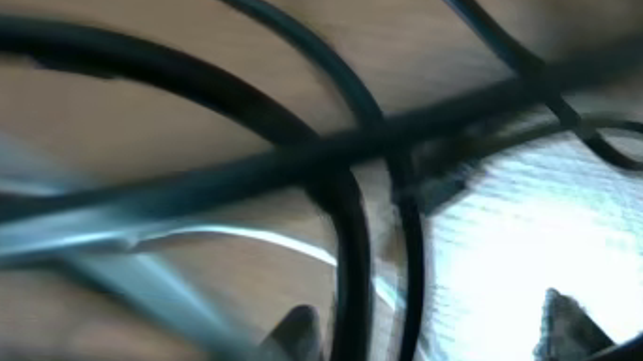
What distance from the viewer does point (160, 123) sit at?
27.4 centimetres

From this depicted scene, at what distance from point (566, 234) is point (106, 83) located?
0.209 meters

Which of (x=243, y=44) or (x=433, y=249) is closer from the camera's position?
(x=433, y=249)

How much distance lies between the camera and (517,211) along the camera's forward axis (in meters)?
0.189

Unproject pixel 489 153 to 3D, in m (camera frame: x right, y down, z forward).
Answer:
(0.054, -0.009, 0.188)

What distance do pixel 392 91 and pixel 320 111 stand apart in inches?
1.22

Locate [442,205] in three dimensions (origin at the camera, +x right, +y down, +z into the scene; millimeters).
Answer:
(41, 9, 204)

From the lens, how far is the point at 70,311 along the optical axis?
0.349 meters

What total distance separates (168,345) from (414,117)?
180 mm

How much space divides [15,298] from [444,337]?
264mm

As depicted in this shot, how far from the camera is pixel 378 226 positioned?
0.222m

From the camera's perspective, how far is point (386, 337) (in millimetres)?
237

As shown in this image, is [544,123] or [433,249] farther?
[433,249]

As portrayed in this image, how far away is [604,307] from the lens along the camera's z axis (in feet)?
0.595

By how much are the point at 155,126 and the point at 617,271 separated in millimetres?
195

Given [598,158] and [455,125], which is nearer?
[598,158]

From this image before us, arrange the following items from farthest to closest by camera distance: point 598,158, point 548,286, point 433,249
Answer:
point 433,249 → point 548,286 → point 598,158

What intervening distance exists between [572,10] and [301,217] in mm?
128

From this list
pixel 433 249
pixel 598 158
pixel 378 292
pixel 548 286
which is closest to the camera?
pixel 598 158

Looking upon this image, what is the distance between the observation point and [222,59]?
0.241 m

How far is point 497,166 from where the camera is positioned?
0.189 m

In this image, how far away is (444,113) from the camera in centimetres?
19.3

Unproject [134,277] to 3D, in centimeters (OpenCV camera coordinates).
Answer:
(-8.6, 4.5, 30.8)
